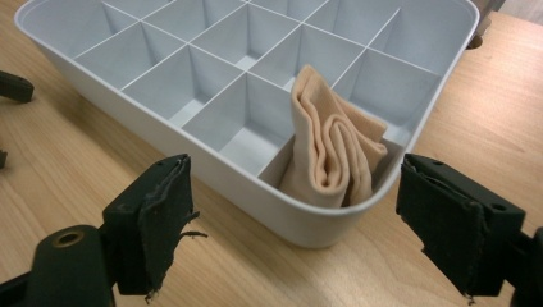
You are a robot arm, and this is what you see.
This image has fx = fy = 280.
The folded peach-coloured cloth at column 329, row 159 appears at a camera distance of 0.134 m.
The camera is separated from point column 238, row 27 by 0.272 m.
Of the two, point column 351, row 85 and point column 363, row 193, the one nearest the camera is point column 363, row 193.
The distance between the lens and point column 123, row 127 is 0.254 m.
